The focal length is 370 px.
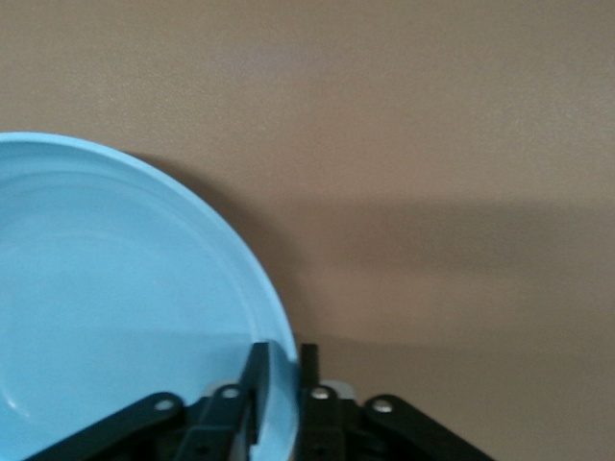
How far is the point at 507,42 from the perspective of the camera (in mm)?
141

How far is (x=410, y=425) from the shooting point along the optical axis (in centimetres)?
10.0

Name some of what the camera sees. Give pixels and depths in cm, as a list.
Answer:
- blue plate [116, 307]: 15.9 cm

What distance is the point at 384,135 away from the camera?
149 mm

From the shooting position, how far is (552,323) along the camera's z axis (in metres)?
0.16

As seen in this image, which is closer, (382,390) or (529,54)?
(529,54)

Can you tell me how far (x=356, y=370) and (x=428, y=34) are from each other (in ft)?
0.47

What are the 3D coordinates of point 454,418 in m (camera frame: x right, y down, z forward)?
(0.066, 0.085, 0.169)

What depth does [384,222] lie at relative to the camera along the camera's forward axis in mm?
155

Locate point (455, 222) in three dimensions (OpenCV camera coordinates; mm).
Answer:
(60, -4, 153)

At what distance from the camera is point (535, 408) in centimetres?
16.6

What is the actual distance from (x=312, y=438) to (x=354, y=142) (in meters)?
0.11

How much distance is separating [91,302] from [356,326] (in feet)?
0.38

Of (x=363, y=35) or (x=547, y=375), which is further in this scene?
(x=547, y=375)

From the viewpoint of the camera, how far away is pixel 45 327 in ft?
0.53

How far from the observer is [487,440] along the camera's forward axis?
0.17m

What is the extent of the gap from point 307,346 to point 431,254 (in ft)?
0.21
